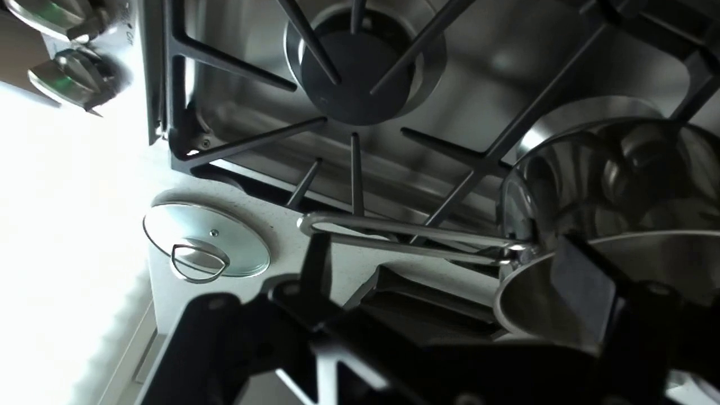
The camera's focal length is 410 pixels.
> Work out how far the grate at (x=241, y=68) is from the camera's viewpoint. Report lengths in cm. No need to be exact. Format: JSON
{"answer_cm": 29}
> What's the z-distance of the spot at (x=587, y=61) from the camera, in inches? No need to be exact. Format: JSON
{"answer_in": 10}
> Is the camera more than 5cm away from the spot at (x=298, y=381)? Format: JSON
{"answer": true}
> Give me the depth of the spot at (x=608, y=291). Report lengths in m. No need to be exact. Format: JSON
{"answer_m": 0.13}
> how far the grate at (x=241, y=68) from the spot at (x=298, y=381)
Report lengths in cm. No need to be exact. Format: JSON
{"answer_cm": 24}
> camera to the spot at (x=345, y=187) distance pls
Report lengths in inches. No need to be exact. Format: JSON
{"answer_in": 17}
